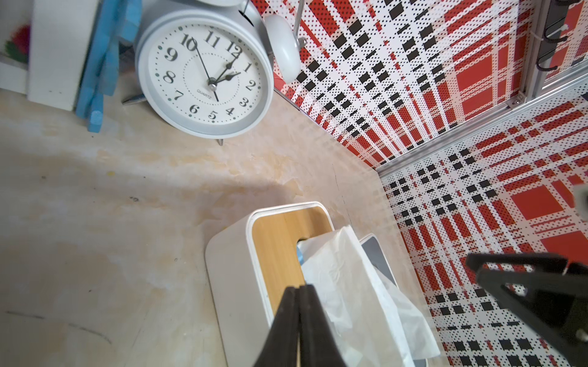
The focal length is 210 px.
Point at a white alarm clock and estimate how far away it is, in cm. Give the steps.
Pixel: (205, 52)
Edge pixels: (136, 69), (299, 69)
Apparent size = 299 - 136 = 163 px
Actual size ~ 12.1 cm
Distance from the camera = focal length * actual size / apparent size = 210 * 12.1 / 163 = 15.6 cm
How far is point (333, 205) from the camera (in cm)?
39.9
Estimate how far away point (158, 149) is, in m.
0.18
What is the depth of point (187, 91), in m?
0.18
